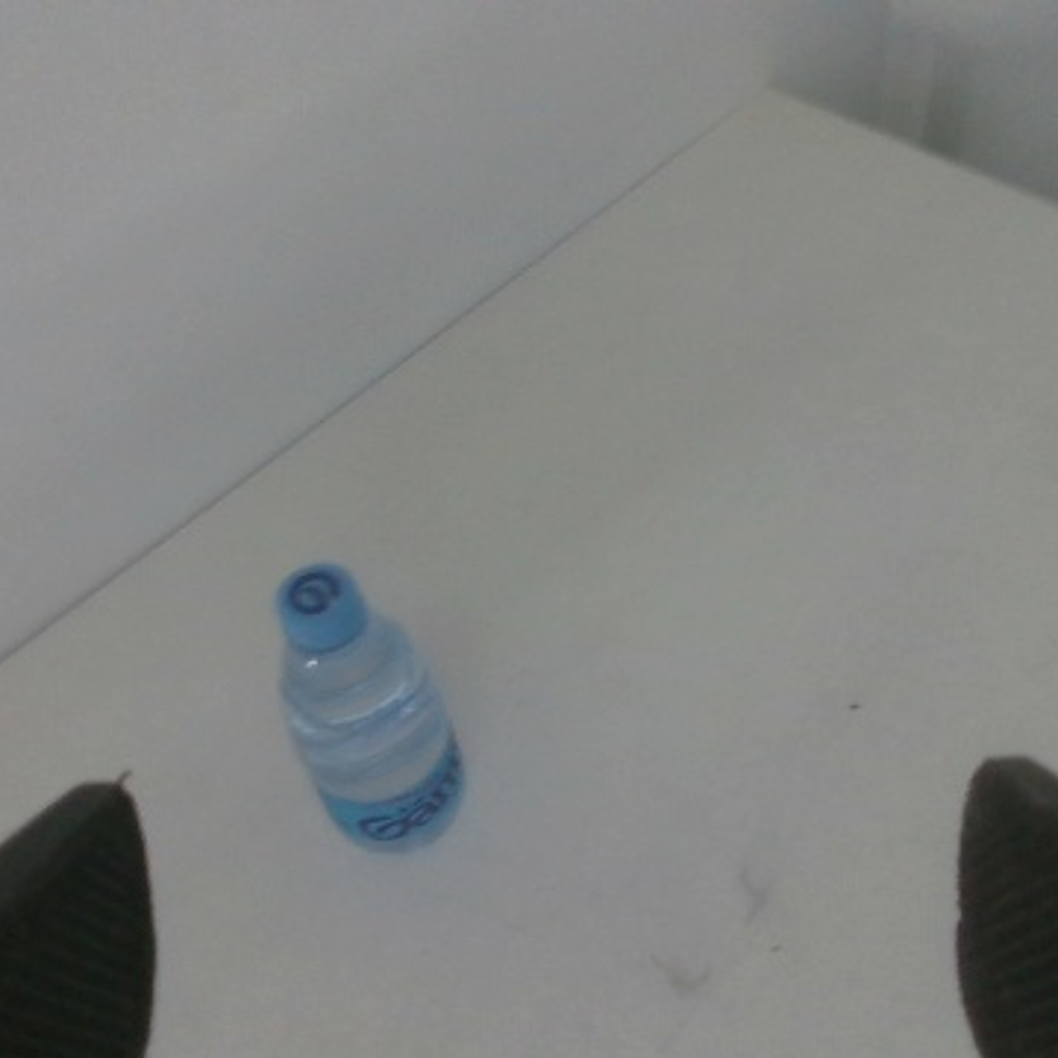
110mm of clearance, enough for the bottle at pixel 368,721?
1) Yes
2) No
1)
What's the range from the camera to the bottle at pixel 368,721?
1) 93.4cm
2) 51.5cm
2)
